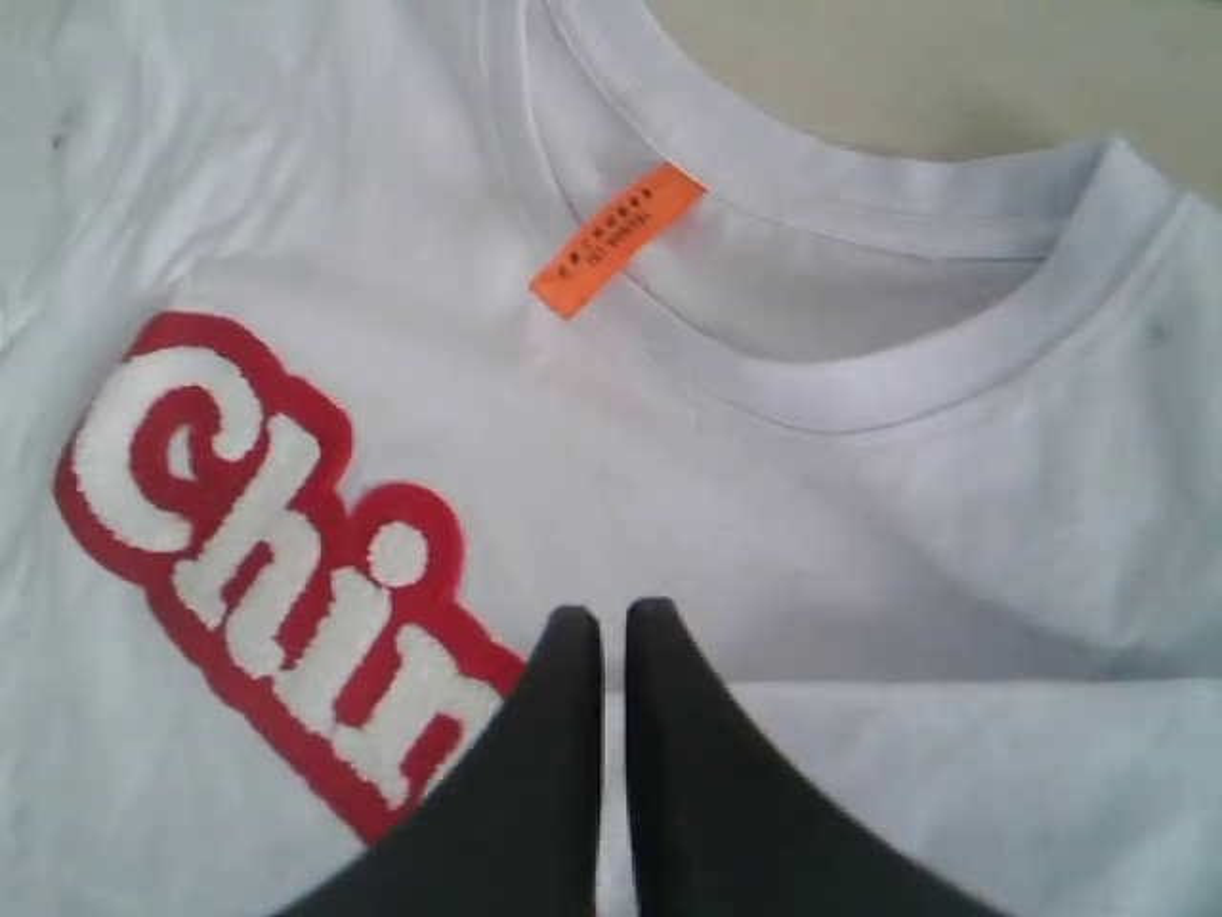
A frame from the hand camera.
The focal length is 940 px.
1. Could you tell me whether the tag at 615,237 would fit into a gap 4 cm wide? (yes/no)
Yes
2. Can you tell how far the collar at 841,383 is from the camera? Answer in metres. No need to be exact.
0.21
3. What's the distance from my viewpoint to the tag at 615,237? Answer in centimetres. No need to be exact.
24
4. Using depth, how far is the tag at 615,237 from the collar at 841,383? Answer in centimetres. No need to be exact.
7
